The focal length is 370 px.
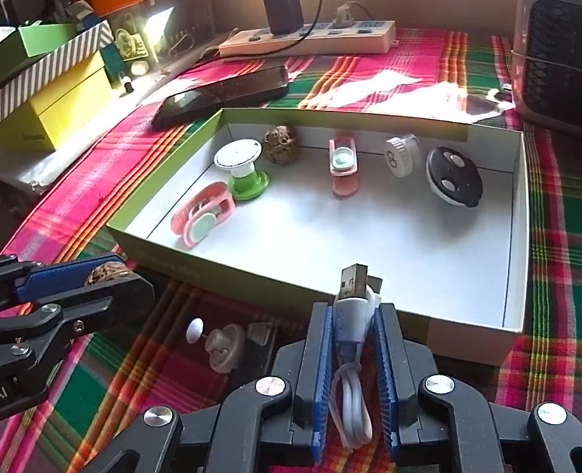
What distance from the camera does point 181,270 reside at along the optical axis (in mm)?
207

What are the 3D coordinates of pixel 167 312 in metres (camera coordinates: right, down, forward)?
(-0.076, 0.046, 0.212)

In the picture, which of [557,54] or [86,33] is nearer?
[557,54]

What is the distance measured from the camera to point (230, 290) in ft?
0.634

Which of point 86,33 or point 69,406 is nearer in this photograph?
point 69,406

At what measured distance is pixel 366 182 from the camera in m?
0.243

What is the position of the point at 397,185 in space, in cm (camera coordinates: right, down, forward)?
(7.0, -3.4, 23.4)

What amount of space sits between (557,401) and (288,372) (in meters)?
0.129

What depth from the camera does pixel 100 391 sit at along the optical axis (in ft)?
0.602

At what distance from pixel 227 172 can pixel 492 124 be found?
22.4 centimetres

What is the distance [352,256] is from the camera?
205mm

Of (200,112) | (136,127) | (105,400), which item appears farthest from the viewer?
(136,127)

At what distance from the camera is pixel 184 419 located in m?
0.076

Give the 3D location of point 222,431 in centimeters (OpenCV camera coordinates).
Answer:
(-1.5, 4.0, 6.7)

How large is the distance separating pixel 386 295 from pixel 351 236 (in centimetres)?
4.7

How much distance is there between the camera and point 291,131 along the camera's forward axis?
26.8 cm

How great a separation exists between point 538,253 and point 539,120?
14.1 centimetres

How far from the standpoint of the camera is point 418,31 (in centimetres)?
45.4

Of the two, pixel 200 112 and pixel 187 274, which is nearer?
pixel 187 274

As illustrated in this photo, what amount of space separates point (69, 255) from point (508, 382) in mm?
324

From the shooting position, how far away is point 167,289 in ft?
0.735

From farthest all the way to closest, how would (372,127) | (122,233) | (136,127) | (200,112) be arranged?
(136,127) → (200,112) → (372,127) → (122,233)

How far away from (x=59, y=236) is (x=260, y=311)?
232 mm
